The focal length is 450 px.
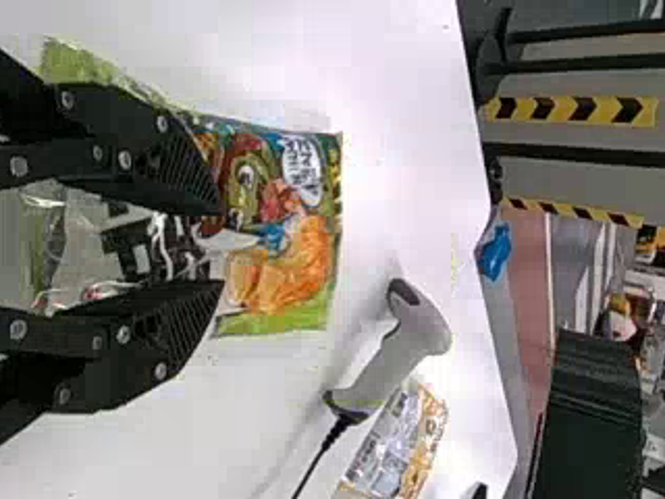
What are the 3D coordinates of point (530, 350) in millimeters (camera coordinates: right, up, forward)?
(2053, -1044, 4532)

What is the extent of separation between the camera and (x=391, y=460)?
1.970 ft

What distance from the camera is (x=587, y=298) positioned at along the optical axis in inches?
249.55

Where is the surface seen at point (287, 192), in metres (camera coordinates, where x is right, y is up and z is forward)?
(-0.029, 0.038, 0.300)

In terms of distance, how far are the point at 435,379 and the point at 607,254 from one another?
7.57 meters

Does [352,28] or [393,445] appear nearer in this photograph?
[352,28]

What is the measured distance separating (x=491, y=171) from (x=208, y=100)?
2384 millimetres

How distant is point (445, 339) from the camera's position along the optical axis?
0.46 meters

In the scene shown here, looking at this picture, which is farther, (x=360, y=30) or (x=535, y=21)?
(x=535, y=21)

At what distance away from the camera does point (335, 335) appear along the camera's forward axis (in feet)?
1.49

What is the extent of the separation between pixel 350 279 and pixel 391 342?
0.273 ft

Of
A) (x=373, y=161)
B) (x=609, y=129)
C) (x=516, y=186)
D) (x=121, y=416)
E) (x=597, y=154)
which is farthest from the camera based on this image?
(x=516, y=186)

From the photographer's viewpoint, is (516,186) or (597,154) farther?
(516,186)

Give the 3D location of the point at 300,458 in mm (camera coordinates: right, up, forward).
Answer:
(-32, -210, 453)

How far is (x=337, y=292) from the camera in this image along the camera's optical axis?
0.44 meters

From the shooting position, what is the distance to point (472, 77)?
2196mm

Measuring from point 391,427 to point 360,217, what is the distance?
30.6cm

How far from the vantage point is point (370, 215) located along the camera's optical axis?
45.9 centimetres

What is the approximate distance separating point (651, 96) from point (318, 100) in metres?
2.26

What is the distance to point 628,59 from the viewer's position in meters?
1.82

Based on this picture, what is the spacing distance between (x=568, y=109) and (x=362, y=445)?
2113mm

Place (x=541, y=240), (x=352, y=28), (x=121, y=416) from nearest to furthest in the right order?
(x=121, y=416), (x=352, y=28), (x=541, y=240)

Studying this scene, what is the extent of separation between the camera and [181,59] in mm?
279
